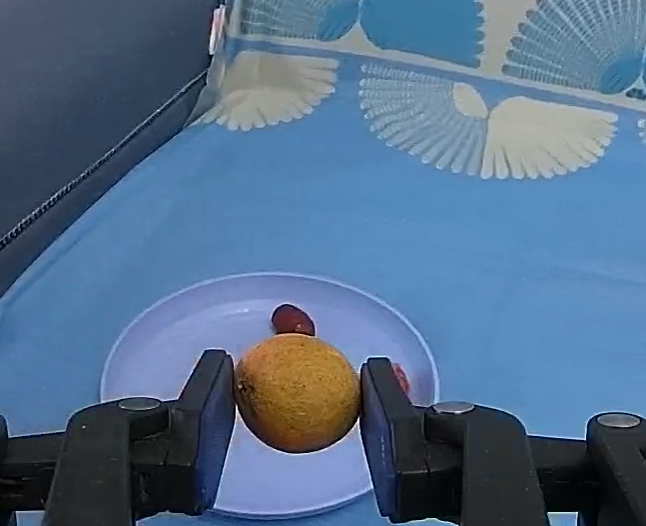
[request] From the viewpoint of this shot, is the surface at <252, 469> under 0.2 m away?
[reply] No
[request] From the viewpoint of this shot, is the surface at <361, 104> under 0.3 m away?
[reply] No
[request] From the viewpoint of this shot, is the surface at <414, 225> under 0.3 m away?
[reply] No
[request] From the viewpoint of this shot, is the surface at <123, 85> under 0.4 m away?
[reply] No
[request] From the viewpoint of this shot, is the surface at <16, 398> under 0.2 m away?
[reply] No
[request] From the viewpoint of this shot, is the surface at <2, 109> under 0.8 m away?
[reply] Yes
[request] Where along the depth axis is the surface at <529, 13>, counting from the camera, in meters? Reply in plain English.
[reply] Somewhere near 0.703 m.
